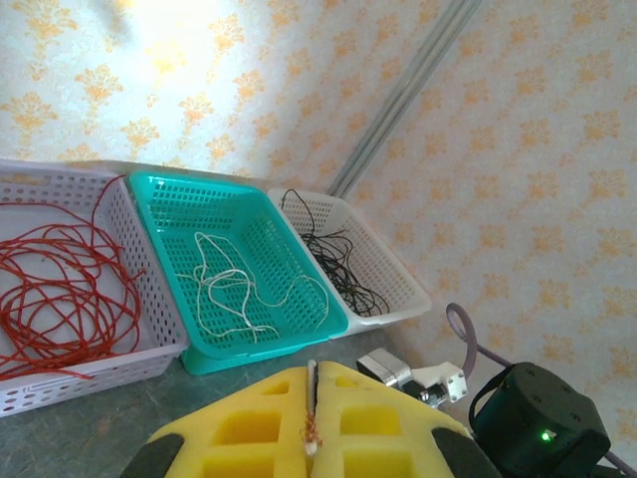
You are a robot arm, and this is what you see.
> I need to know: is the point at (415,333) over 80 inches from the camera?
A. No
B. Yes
A
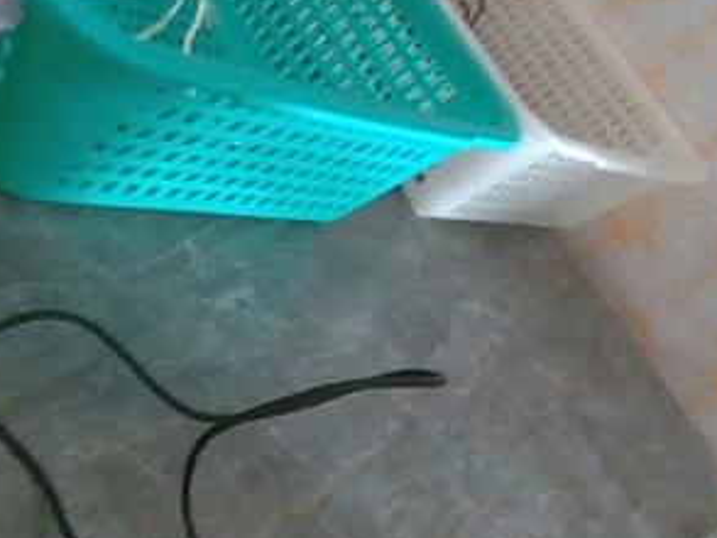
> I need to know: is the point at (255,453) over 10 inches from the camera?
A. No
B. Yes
B
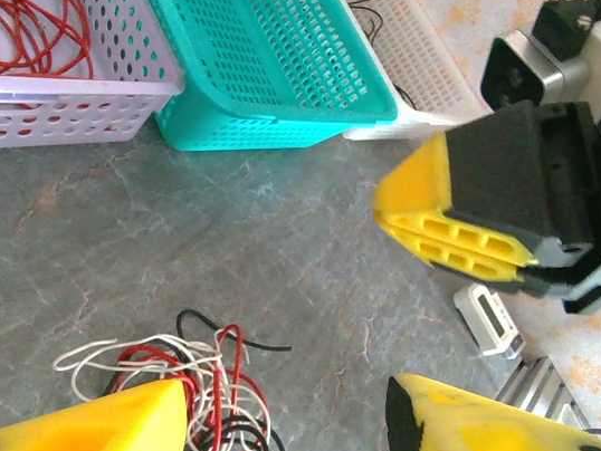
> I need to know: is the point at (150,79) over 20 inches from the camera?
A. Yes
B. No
B
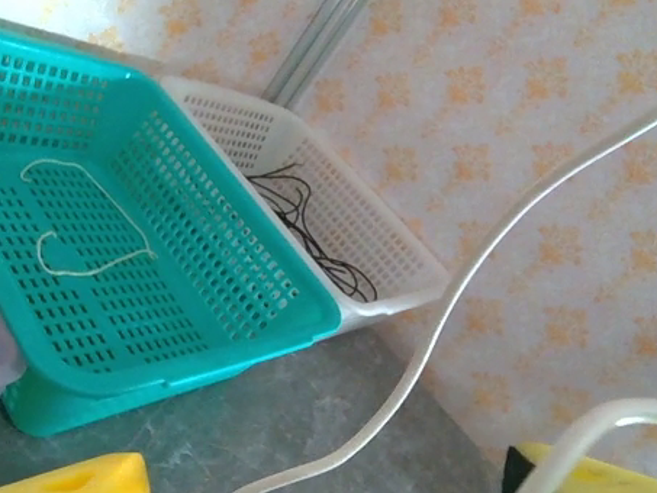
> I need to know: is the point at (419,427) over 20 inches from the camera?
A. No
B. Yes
B
